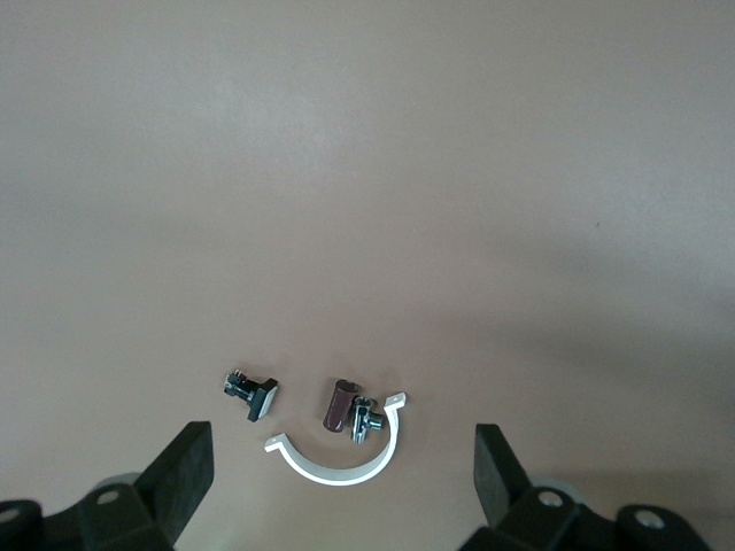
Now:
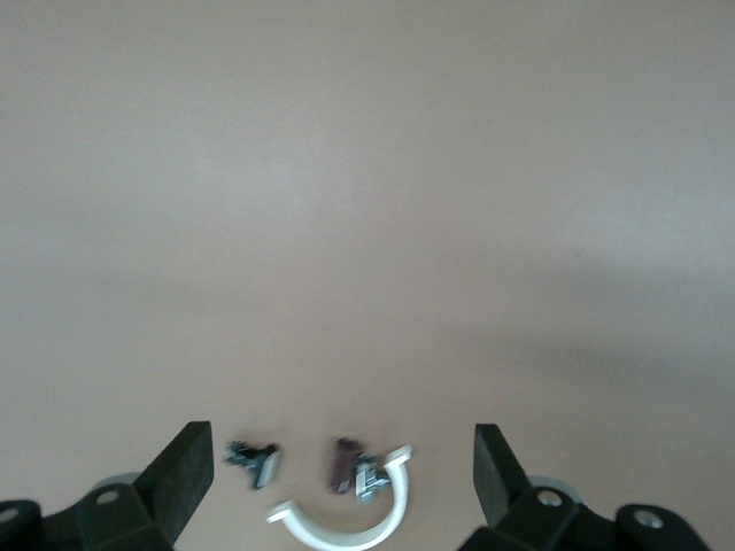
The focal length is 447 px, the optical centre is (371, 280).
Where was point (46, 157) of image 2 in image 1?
[51, 59]
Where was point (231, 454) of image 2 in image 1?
[229, 385]
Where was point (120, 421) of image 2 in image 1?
[119, 344]
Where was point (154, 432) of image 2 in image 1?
[153, 357]
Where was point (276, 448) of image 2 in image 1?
[273, 383]
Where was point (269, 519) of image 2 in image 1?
[264, 449]
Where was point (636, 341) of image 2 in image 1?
[639, 314]
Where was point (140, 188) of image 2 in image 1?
[154, 105]
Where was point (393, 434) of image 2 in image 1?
[390, 381]
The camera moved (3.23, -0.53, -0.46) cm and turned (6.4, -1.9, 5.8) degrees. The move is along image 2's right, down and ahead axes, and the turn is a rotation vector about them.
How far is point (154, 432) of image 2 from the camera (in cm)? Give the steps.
In image 1: (153, 357)
Lens distortion: small
Corrected for the turn = (153, 357) rotated by (-6.4, 1.9, -5.8) degrees = (177, 429)
Disparity in x = 177 − 154 = 23 px
Pixels from centre = 177 − 371 = -194 px
Depth = (focal length × move right − pixels from centre × move ahead) / disparity = (447 × 3.23 − (-194) × (-0.46)) / 23 = (1443.81 − 89.24) / 23 = 1354.57 / 23 = 58.9 cm
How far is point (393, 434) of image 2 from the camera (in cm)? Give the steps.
In image 1: (390, 381)
Lens distortion: small
Corrected for the turn = (390, 381) rotated by (-6.4, 1.9, -5.8) degrees = (419, 432)
Disparity in x = 419 − 393 = 26 px
Pixels from centre = 419 − 371 = 48 px
Depth = (focal length × move right − pixels from centre × move ahead) / disparity = (447 × 3.23 − 48 × (-0.46)) / 26 = (1443.81 − (-22.08)) / 26 = 1465.89 / 26 = 56.4 cm
